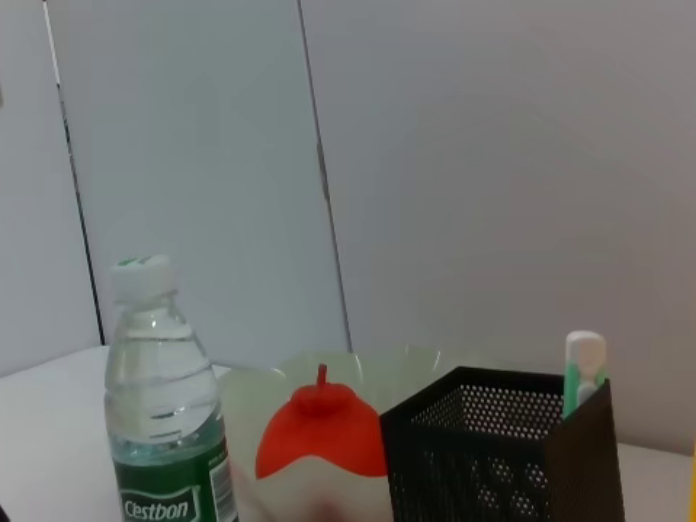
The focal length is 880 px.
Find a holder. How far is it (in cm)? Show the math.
Pixel: (481, 445)
Opposite edges: (385, 444), (615, 444)
Size in pixels = 615 - 385 = 230 px
Actual size ≈ 9.5 cm
Distance from the camera = focal length * actual size / size in pixels = 880 * 9.5 / 230 = 36.3 cm
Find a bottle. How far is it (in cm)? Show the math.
Pixel: (164, 423)
Opposite edges: (104, 402), (216, 385)
Size in pixels = sqrt((216 - 104)^2 + (402 - 385)^2) = 113 px
Actual size ≈ 5.8 cm
Distance from the camera = focal length * actual size / size in pixels = 880 * 5.8 / 113 = 45.2 cm
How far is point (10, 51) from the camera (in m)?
0.979
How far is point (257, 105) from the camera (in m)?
0.761
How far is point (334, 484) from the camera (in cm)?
46.7
